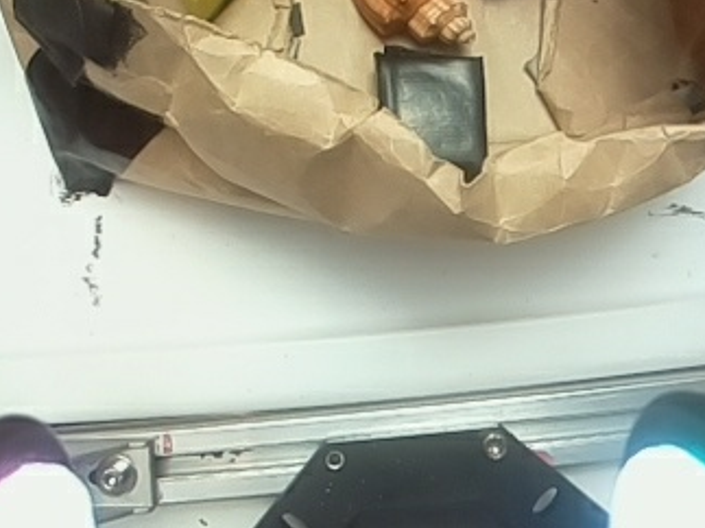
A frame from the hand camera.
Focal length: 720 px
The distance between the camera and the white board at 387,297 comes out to 29.2 centimeters.
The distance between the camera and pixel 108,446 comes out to 29.4 centimeters.
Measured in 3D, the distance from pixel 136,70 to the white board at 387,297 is 14.4 centimeters.
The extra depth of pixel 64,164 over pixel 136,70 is 10.6 centimeters.
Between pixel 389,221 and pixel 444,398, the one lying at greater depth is pixel 444,398.
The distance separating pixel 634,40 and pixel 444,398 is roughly 16.5 centimeters.
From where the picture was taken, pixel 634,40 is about 29.0 centimeters away.
